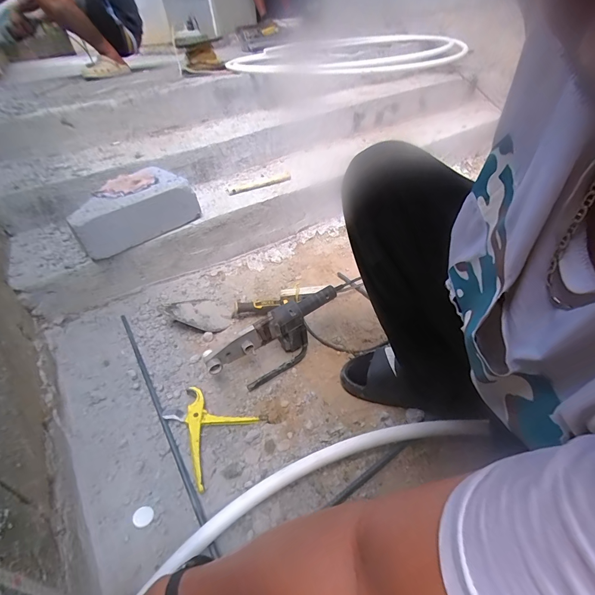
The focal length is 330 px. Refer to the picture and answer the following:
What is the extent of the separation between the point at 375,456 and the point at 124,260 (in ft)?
2.419

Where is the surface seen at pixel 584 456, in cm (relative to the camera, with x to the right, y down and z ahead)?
(12.9, 7.1, 15.0)

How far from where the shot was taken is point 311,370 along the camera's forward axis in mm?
754

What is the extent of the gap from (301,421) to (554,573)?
56.4 centimetres

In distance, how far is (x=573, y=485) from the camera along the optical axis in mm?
136

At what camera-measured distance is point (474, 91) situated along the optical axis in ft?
5.534

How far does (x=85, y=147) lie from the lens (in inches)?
46.98

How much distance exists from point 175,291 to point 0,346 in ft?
1.372

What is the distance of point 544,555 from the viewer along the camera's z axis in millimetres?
126

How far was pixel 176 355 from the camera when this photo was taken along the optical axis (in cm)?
80.2

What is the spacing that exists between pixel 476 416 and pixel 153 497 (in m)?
0.568

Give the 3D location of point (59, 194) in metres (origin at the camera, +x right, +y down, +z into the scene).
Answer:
(-0.688, -0.298, 0.961)

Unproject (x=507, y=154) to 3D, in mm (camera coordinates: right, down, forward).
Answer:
(161, -109, 254)

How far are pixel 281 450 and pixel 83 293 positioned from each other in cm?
62.7

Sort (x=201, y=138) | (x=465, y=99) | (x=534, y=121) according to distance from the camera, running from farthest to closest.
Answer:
1. (x=465, y=99)
2. (x=201, y=138)
3. (x=534, y=121)

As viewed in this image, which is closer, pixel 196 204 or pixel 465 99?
pixel 196 204

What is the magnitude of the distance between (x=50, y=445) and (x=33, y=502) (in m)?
0.131

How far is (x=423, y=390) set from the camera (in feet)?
1.998

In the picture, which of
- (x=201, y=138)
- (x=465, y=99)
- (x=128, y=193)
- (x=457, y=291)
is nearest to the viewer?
(x=457, y=291)

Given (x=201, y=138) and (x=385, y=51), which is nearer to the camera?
(x=201, y=138)

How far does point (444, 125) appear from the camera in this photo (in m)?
1.493

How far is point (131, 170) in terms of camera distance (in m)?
1.000

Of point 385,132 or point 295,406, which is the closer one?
point 295,406
